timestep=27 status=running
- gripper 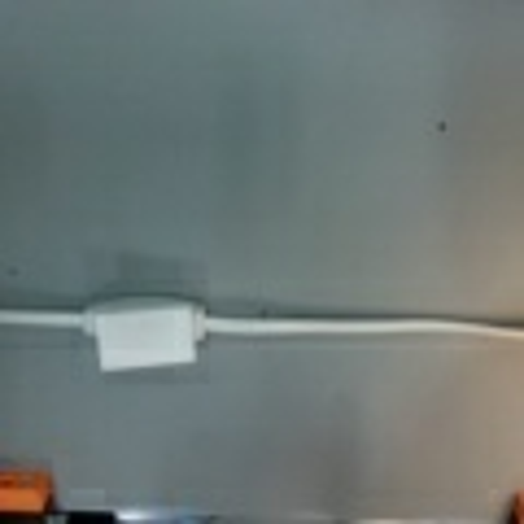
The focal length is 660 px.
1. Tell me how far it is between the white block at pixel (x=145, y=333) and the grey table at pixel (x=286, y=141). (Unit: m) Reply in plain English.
Straight-line distance, the white block at pixel (x=145, y=333) to the grey table at pixel (x=286, y=141): 0.110 metres.
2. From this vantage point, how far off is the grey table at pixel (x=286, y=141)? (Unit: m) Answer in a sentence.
The grey table at pixel (x=286, y=141) has a depth from the camera of 0.298 metres.
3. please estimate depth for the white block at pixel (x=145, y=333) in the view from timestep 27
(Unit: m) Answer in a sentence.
The distance between the lens and the white block at pixel (x=145, y=333) in the view from timestep 27 is 0.309 metres.
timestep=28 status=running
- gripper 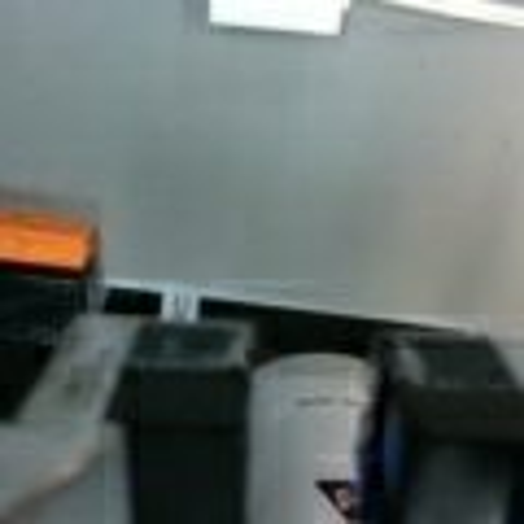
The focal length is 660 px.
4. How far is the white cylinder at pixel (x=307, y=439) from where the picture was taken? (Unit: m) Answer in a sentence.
From the lens, the white cylinder at pixel (x=307, y=439) is about 0.360 metres away.
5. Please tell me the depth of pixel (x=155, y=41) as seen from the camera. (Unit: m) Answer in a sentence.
The estimated depth of pixel (x=155, y=41) from the camera is 0.245 metres.
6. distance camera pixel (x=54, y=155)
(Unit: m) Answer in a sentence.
By my estimate, pixel (x=54, y=155) is 0.261 metres from the camera.
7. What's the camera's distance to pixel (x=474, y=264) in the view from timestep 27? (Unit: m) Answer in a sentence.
Relative to the camera, pixel (x=474, y=264) in the view from timestep 27 sits at a depth of 0.321 metres.
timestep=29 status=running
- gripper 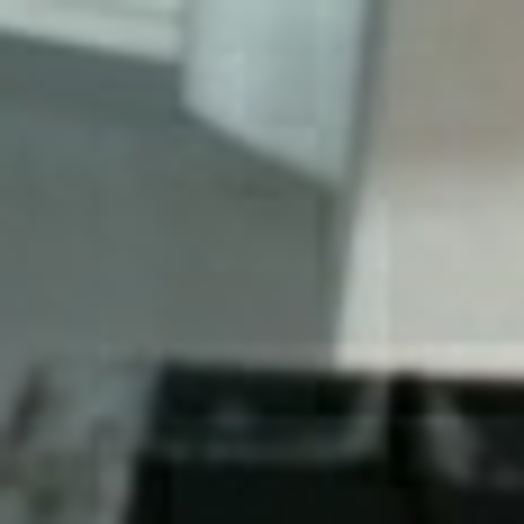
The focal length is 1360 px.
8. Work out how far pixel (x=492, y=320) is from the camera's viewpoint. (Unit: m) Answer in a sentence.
Measured from the camera, pixel (x=492, y=320) is 0.079 metres away.
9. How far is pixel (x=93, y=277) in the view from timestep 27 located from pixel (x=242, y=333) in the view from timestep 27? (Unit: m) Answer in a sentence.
The distance of pixel (x=93, y=277) in the view from timestep 27 from pixel (x=242, y=333) in the view from timestep 27 is about 0.079 metres.
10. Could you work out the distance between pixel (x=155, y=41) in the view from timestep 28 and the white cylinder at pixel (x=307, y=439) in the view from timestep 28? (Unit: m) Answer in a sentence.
From pixel (x=155, y=41) in the view from timestep 28 to the white cylinder at pixel (x=307, y=439) in the view from timestep 28 it is 0.217 metres.
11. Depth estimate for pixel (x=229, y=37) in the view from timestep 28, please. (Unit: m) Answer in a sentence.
Looking through the camera, pixel (x=229, y=37) in the view from timestep 28 is about 0.245 metres away.
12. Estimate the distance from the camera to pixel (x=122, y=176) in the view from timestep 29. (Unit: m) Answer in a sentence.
In camera coordinates, pixel (x=122, y=176) in the view from timestep 29 has a depth of 0.107 metres.
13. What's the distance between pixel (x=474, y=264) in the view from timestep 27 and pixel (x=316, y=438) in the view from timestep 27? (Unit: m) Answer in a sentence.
The Euclidean distance from pixel (x=474, y=264) in the view from timestep 27 to pixel (x=316, y=438) in the view from timestep 27 measures 0.127 metres.
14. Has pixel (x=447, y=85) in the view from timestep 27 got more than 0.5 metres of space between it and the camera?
Nope
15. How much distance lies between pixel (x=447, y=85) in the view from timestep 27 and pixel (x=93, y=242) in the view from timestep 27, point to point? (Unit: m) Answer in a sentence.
Between pixel (x=447, y=85) in the view from timestep 27 and pixel (x=93, y=242) in the view from timestep 27, the distance is 0.177 metres.
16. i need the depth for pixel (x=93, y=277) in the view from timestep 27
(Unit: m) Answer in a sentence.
The z-distance from the camera to pixel (x=93, y=277) in the view from timestep 27 is 0.325 metres.
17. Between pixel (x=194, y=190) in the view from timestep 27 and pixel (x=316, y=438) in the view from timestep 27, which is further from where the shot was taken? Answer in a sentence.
Seen from the camera, of pixel (x=316, y=438) in the view from timestep 27 and pixel (x=194, y=190) in the view from timestep 27 the further one is pixel (x=316, y=438) in the view from timestep 27.
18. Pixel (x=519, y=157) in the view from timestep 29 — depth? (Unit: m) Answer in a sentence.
The estimated depth of pixel (x=519, y=157) in the view from timestep 29 from the camera is 0.074 metres.
